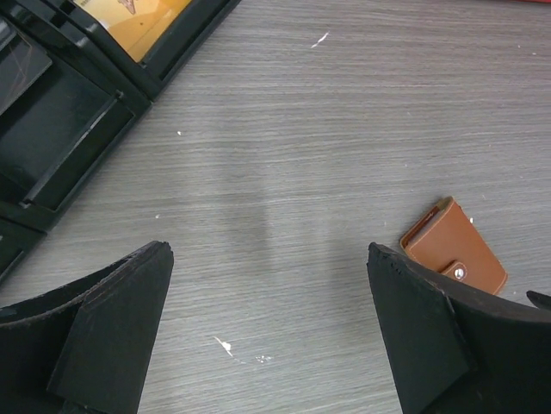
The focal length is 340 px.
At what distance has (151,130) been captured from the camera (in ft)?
0.92

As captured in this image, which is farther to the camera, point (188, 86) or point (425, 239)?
point (425, 239)

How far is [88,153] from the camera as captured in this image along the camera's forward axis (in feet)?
0.78

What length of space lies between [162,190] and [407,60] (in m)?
0.27

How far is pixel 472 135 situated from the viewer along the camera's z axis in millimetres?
354

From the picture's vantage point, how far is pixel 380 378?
1.069ft

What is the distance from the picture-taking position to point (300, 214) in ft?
1.01

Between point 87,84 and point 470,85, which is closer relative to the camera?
point 87,84

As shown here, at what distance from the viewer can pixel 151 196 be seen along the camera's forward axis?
0.917 ft

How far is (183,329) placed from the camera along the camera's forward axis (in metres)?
0.28

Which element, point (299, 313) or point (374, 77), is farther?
point (374, 77)

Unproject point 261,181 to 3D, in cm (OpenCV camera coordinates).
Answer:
(-1.3, -2.4, 30.1)

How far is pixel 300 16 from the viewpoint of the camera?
0.31 m

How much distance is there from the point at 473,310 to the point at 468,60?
37.2cm

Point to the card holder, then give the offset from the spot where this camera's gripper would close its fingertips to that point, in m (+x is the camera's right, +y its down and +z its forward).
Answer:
(454, 255), offset (0.174, 0.027, 0.174)

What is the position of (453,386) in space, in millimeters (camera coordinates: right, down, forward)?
(42, 43, 80)

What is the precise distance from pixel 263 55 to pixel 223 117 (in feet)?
0.23

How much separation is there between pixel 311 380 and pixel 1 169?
12.25 inches
